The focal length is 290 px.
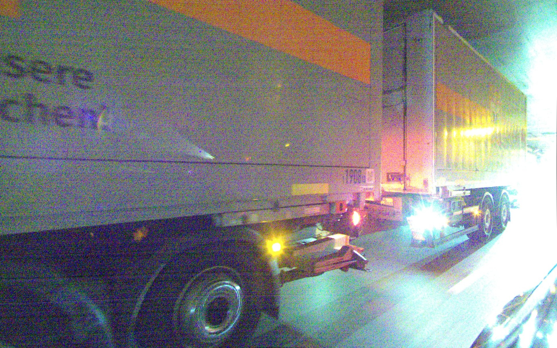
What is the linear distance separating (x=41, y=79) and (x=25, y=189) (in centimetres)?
50

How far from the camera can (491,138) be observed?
20.5ft

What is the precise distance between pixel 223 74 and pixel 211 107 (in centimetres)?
24

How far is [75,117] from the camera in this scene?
1.38m

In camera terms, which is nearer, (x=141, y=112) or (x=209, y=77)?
(x=141, y=112)

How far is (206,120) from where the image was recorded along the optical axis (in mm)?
1924

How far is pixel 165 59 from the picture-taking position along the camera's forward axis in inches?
66.7

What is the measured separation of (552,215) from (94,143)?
46.5ft

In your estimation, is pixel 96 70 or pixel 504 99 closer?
pixel 96 70

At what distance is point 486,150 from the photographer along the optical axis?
20.3ft

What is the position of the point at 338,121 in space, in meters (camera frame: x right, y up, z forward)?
(0.64, 0.47, 2.88)

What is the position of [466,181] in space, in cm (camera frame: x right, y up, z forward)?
(359, -19, 540)

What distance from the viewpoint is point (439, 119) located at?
14.8 feet

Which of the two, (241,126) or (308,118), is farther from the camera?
(308,118)

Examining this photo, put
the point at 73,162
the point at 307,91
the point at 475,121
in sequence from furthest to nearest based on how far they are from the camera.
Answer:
the point at 475,121 > the point at 307,91 > the point at 73,162

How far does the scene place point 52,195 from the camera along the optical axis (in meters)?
1.38

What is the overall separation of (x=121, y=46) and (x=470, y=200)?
6.42m

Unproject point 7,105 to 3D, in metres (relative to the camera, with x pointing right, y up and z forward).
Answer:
(-1.19, 0.28, 1.28)

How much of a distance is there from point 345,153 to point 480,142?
4.63 metres

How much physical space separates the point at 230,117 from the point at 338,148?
126 cm

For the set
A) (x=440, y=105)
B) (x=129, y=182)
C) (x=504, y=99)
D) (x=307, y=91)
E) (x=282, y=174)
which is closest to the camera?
(x=129, y=182)

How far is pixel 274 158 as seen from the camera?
7.53 feet

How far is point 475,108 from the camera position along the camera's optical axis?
572 cm
